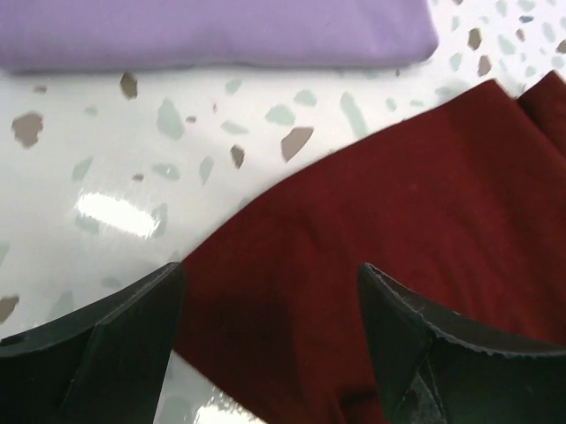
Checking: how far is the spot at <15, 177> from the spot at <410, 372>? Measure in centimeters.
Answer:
Just about 17.7 cm.
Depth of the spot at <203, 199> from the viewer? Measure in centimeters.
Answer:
Estimated at 17.9 cm.
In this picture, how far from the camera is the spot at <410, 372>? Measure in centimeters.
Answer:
It's roughly 8.6 cm from the lens.
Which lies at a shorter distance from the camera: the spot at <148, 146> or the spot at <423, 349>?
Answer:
The spot at <423, 349> is the nearer one.
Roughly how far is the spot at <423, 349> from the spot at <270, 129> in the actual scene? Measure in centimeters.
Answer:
It's about 14.9 cm.
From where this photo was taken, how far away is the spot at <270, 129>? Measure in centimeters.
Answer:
19.7 cm or so.
